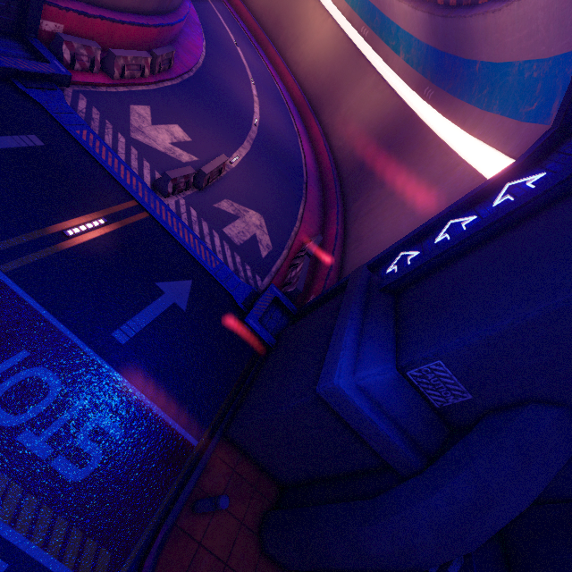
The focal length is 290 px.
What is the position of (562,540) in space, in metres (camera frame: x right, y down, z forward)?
(4.46, 4.10, 4.61)

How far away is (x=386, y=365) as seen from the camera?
193 inches

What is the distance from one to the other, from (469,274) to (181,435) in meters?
6.89

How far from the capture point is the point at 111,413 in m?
5.79

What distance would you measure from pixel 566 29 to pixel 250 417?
11822 mm

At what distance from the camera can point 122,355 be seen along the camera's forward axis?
21.4 ft

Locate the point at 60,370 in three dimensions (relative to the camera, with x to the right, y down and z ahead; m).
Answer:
(-4.42, 1.65, 5.60)

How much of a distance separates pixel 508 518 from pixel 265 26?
47.6 metres

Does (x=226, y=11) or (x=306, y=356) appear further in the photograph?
(x=226, y=11)

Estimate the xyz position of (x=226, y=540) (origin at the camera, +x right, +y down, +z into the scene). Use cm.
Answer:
(-121, 517, 582)

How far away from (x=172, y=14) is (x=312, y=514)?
23.8 metres

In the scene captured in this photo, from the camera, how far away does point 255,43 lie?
3456 cm

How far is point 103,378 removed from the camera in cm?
602

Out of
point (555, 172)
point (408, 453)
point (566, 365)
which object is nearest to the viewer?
point (566, 365)

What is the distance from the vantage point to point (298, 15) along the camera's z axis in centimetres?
3256

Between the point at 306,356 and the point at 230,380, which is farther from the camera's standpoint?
the point at 230,380

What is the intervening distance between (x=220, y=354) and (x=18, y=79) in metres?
9.95

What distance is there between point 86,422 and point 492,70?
17.2m

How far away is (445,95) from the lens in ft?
50.7

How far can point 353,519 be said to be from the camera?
493 cm

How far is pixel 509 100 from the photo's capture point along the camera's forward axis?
32.1ft

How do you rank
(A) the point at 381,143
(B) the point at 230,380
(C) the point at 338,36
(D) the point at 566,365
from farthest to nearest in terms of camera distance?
(C) the point at 338,36
(A) the point at 381,143
(B) the point at 230,380
(D) the point at 566,365

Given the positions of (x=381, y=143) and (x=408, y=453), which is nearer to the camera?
(x=408, y=453)
